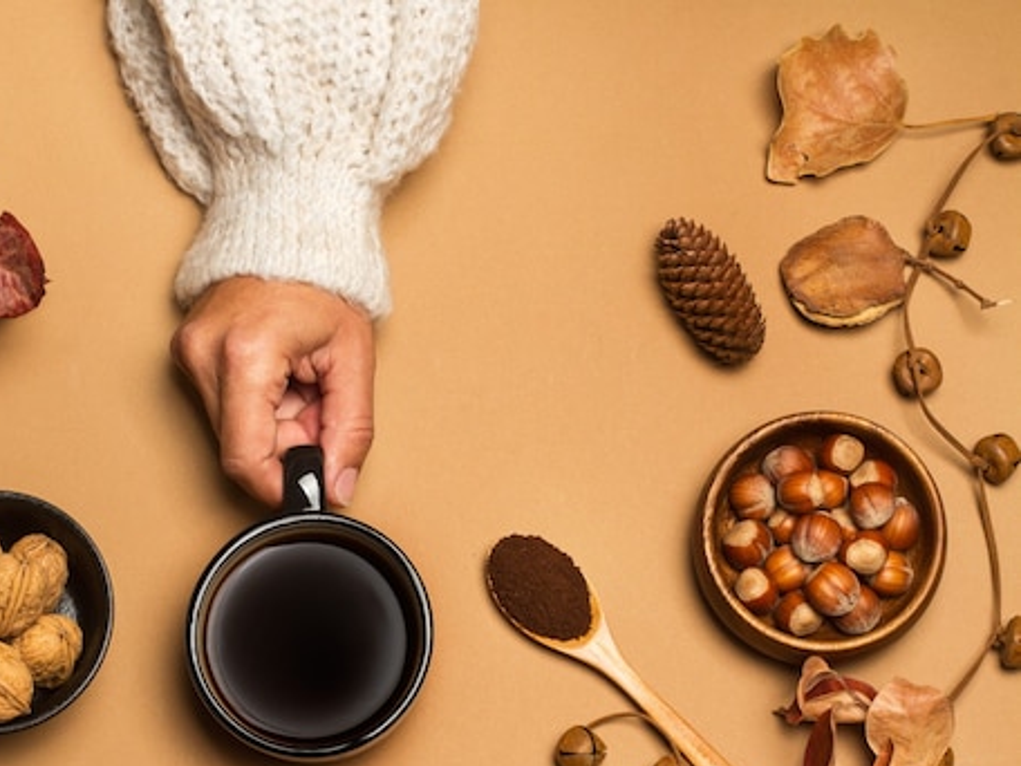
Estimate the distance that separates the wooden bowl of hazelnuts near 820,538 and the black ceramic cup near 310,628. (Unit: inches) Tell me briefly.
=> Roughly 8.5 inches.
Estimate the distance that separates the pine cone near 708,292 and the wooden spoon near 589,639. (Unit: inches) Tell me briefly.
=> Roughly 6.1 inches.
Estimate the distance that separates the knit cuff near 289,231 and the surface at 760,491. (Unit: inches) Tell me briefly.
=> Roughly 8.8 inches.
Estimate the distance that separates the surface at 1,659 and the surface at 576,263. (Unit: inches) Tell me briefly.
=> Roughly 12.0 inches.
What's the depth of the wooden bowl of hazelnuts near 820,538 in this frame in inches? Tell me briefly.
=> 43.8 inches.
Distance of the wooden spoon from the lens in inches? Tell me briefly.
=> 44.1 inches.
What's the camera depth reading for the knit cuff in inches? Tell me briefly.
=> About 43.8 inches from the camera.
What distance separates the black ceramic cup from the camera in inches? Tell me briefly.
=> Maybe 43.5 inches.
